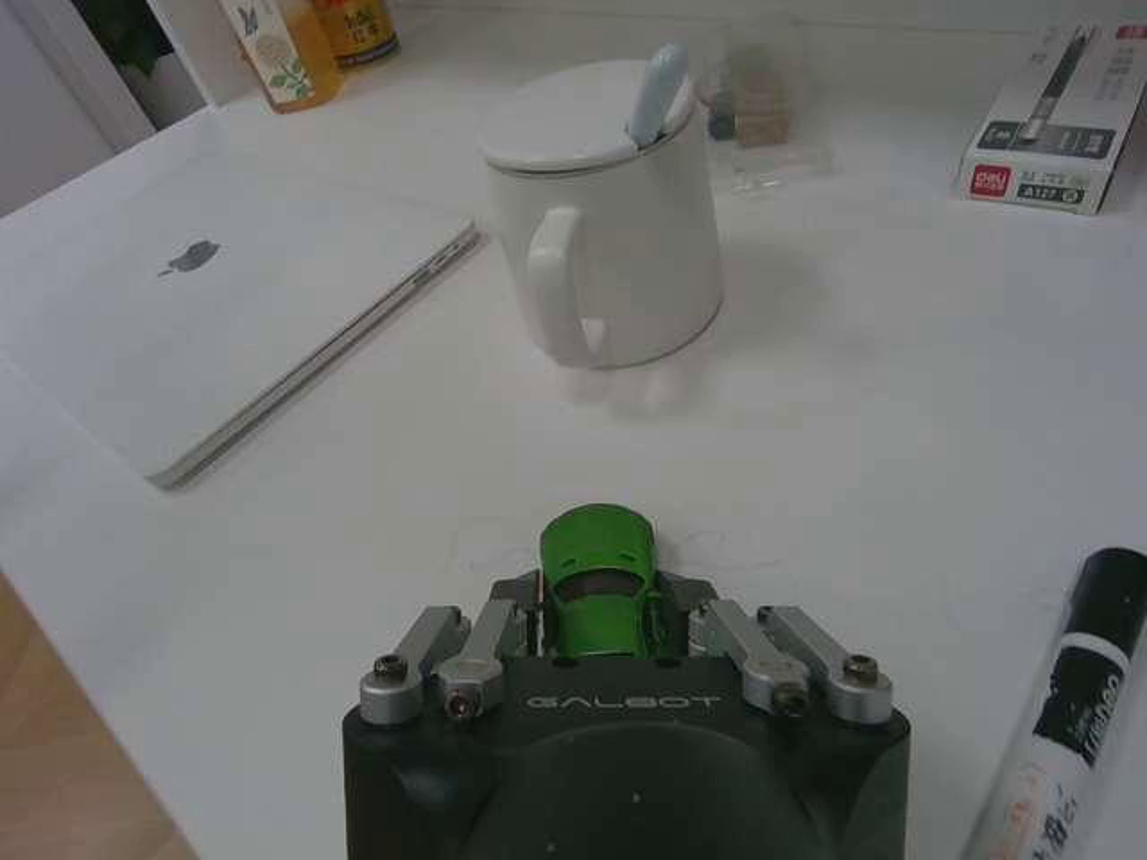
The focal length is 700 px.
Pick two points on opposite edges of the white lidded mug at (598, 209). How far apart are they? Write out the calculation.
Real size ~ 12.1 cm
Edges: (580, 65), (618, 367)
Size in pixels = sqrt((618 - 580)**2 + (367 - 65)**2) = 304 px
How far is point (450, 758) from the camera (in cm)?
11.1
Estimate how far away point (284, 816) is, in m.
0.203
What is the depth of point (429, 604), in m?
0.241
